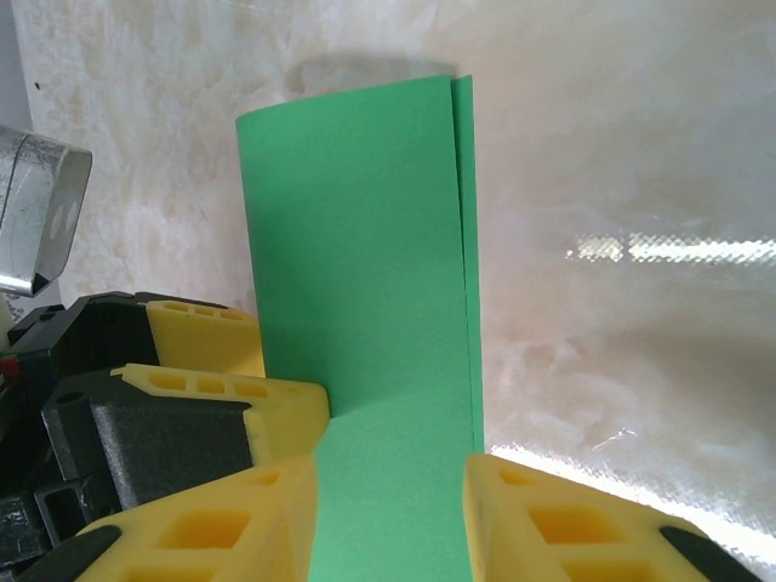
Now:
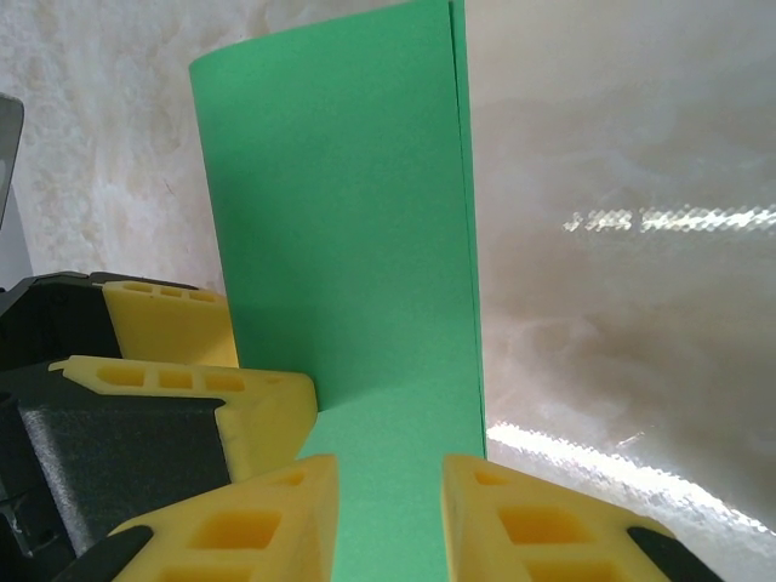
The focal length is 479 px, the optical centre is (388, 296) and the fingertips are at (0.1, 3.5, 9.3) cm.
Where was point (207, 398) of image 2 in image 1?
[237, 401]
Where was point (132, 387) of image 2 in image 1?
[176, 390]
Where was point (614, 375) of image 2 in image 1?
[590, 389]
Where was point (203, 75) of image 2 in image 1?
[246, 128]
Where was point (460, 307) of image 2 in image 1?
[456, 330]
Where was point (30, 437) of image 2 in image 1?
[98, 427]
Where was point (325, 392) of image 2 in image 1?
[336, 400]
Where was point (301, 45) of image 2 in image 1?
[329, 108]
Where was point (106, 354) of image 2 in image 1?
[153, 363]
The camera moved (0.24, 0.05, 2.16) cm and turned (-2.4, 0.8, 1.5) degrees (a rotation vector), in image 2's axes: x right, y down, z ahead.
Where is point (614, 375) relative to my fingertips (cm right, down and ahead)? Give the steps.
Same point in image 1: (590, 389)
Lens distortion: small
Without the rotation = (590, 389) rotated by (2.4, -0.8, -1.5) degrees = (583, 363)
Disparity in x = 583 - 614 = -31 px
Pixels from centre = 583 - 388 = 195 px
Depth = (focal length × move right - pixels from centre × move ahead) / disparity = (479 × 0.24 - 195 × 2.16) / (-31) = (114.96 - 421.2) / (-31) = -306.24 / (-31) = 9.9 cm
Right of the camera = (x - centre x) × depth / focal length = (614 - 388) × 9.9 / 479 = 4.7 cm
Down from the camera = (y - centre y) × depth / focal length = (375 - 296) × 9.9 / 479 = 1.6 cm
From the fingertips = (right, down, depth) - fingertips = (4.7, 1.6, 9.9) - (0.1, 3.5, 9.3) = (4.6, -1.9, 0.6) cm
Is that point where the fingertips would close? maybe
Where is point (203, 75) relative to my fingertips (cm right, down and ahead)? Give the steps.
Same point in image 1: (246, 128)
Lens distortion: small
Without the rotation = (246, 128) rotated by (2.4, -0.8, -1.5) degrees = (232, 108)
Disparity in y = 108 - 75 = 33 px
Pixels from centre = 108 - 296 = -188 px
Depth = (focal length × move down - pixels from centre × move ahead) / disparity = (479 × 0.05 - (-188) × 2.16) / 33 = (23.95 - (-406.08)) / 33 = 430.03 / 33 = 13.0 cm
Right of the camera = (x - centre x) × depth / focal length = (203 - 388) × 13.0 / 479 = -5.0 cm
Down from the camera = (y - centre y) × depth / focal length = (75 - 296) × 13.0 / 479 = -6.0 cm
From the fingertips = (right, down, depth) - fingertips = (-5.0, -6.0, 13.0) - (0.1, 3.5, 9.3) = (-5.1, -9.5, 3.7) cm
Is that point where the fingertips would close? no
